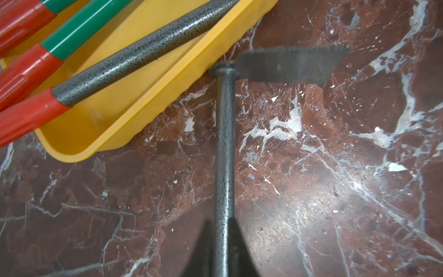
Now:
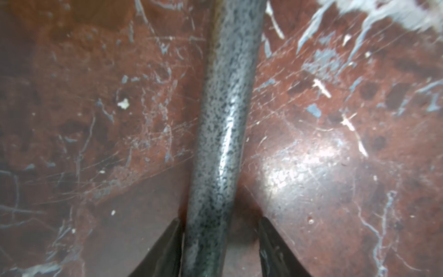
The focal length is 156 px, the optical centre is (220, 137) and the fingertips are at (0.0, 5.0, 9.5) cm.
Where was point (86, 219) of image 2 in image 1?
[161, 234]
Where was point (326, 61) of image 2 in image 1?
[251, 156]
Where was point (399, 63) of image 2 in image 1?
[282, 153]
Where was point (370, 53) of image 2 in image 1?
[269, 151]
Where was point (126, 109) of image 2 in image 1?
[176, 183]
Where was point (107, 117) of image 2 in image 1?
[169, 187]
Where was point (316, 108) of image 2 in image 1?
[251, 175]
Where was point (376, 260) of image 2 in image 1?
[301, 250]
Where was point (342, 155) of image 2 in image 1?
[268, 195]
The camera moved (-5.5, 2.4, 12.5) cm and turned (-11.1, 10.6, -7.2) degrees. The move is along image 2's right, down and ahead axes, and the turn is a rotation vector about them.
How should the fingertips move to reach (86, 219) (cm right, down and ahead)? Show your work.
Same point in image 1: (161, 234)
Lens distortion: small
Corrected for the turn = (161, 234) rotated by (11.1, -10.6, 7.2) degrees = (122, 193)
Shift in x = 122 - 86 = 36 px
Pixels from centre = 122 - 220 = -98 px
Depth = (focal length · move right - pixels from centre · move ahead) / shift = (156 · (-5.5) - (-98) · 12.5) / 36 = (-858 - (-1225)) / 36 = 367 / 36 = 10.2 cm
Right of the camera ≈ -8.8 cm
Down from the camera ≈ 5.0 cm
From the fingertips = (right, down, depth) - fingertips = (-8.8, 5.0, 10.2) - (0.0, 5.0, 9.5) = (-8.8, 0.0, 0.7) cm
Would the fingertips close on that exact spot? no
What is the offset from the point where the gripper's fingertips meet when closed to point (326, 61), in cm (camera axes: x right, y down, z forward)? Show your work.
Same point in image 1: (251, 156)
Lens distortion: small
Corrected for the turn = (251, 156) rotated by (11.1, -10.6, 7.2) degrees = (221, 127)
Shift in x = 221 - 326 = -105 px
Pixels from centre = 221 - 220 = 1 px
Depth = (focal length · move right - pixels from centre · move ahead) / shift = (156 · (-5.5) - 1 · 12.5) / (-105) = (-858 - 12.5) / (-105) = -870.5 / (-105) = 8.3 cm
Right of the camera ≈ 5.7 cm
Down from the camera ≈ -3.8 cm
From the fingertips = (right, down, depth) - fingertips = (5.7, -3.8, 8.3) - (0.0, 5.0, 9.5) = (5.7, -8.8, -1.2) cm
Would the fingertips close on that exact spot? no
